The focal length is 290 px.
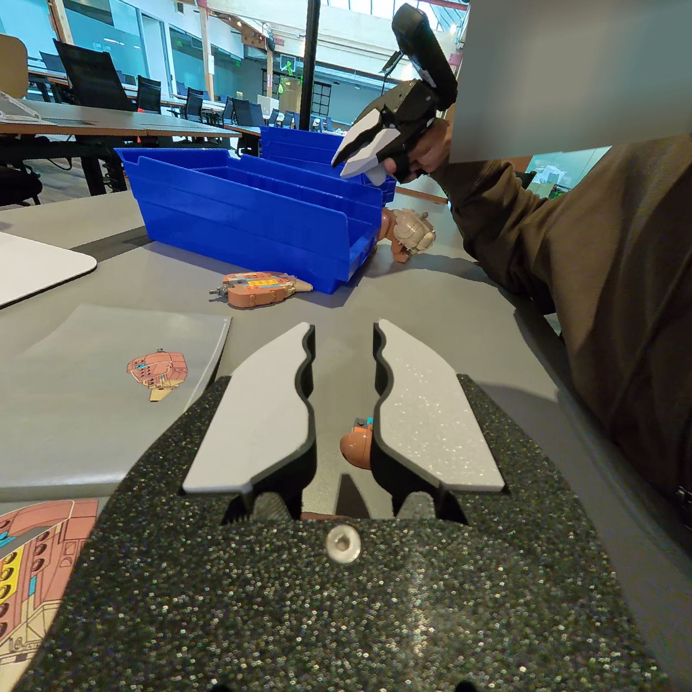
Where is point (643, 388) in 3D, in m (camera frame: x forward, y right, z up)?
(0.233, 0.239, -0.034)

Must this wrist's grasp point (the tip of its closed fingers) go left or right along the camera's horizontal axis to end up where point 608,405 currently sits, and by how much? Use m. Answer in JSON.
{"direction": "right", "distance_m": 0.235}

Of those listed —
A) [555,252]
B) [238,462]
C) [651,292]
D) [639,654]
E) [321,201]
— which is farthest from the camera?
[321,201]

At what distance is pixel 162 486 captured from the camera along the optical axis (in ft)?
0.206

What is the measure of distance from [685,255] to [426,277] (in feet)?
0.973

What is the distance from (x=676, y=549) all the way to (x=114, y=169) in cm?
267.1

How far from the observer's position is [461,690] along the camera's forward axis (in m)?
0.040

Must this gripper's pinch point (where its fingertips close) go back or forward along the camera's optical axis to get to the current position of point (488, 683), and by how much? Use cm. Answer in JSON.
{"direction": "back", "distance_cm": 10.7}

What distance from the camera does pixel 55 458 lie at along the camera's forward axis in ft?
0.459

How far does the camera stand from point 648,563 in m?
0.176

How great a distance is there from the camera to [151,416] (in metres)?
0.162

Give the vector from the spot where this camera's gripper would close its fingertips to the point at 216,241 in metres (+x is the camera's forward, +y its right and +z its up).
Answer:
(0.224, -0.164, 0.123)

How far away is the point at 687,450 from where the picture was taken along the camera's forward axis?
20.3cm

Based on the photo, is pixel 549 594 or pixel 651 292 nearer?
pixel 549 594

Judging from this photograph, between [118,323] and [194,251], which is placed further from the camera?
[194,251]

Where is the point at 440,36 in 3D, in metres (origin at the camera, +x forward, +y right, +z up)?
(4.937, 1.609, 5.255)

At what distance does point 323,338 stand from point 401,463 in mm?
233

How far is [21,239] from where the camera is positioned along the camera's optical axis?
32.6 centimetres

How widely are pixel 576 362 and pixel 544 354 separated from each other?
0.198 ft

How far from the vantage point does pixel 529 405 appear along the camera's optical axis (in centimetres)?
27.3

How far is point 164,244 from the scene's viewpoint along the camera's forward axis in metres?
0.394

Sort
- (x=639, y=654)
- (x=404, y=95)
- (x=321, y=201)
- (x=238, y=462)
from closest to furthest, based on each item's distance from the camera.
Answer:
(x=639, y=654) → (x=238, y=462) → (x=404, y=95) → (x=321, y=201)

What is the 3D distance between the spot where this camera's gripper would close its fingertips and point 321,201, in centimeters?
42.0

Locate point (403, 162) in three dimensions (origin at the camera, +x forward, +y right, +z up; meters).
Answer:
(0.395, 0.079, 0.249)

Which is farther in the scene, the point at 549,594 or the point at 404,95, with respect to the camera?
the point at 404,95

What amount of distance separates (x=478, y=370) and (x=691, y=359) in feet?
0.472

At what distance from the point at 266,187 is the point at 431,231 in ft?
0.966
